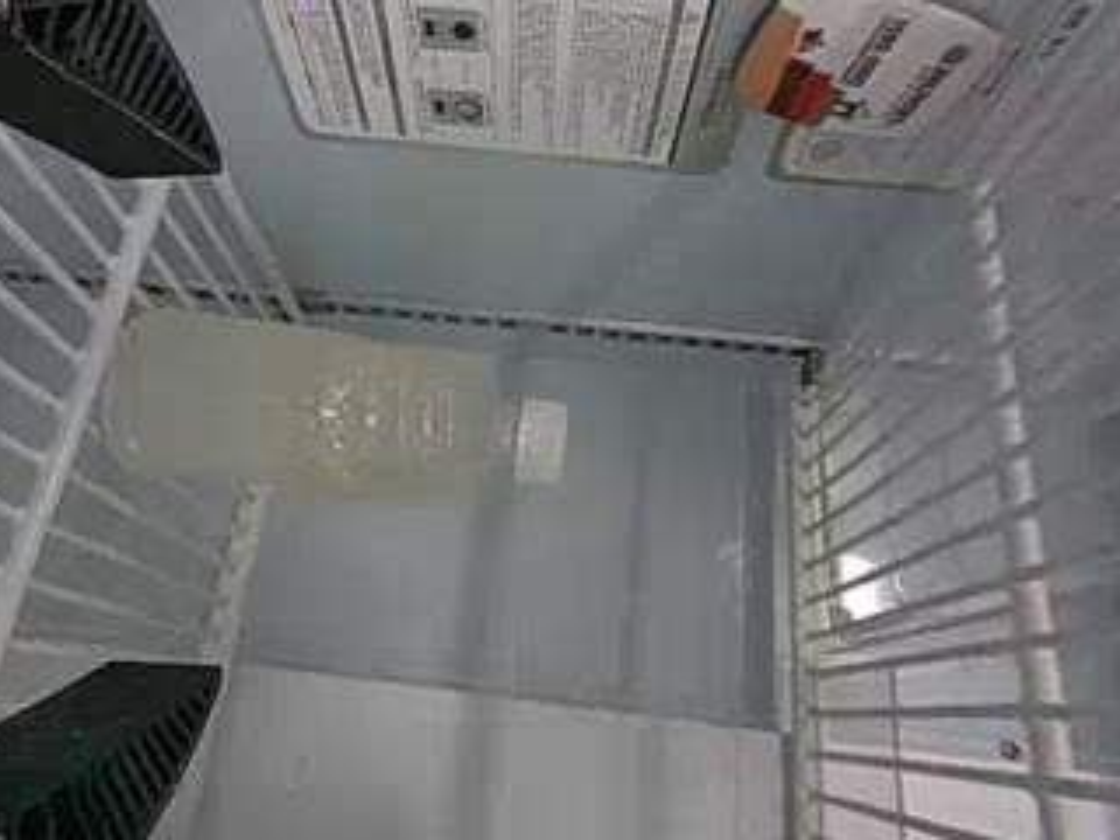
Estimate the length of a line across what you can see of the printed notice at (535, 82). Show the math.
Physical size ≈ 14.1 cm
Opposite edges: (288, 82), (694, 82)
Size in pixels = 694 − 288 = 406 px
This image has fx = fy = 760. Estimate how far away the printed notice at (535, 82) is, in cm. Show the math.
Depth = focal length × physical size ÷ size in pixels = 760 × 14.1 ÷ 406 = 26.4 cm
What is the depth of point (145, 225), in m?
0.255
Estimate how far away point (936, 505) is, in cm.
27.5
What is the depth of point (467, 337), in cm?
42.3
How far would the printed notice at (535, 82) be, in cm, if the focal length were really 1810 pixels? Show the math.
Depth = focal length × physical size ÷ size in pixels = 1810 × 14.1 ÷ 406 = 62.9 cm
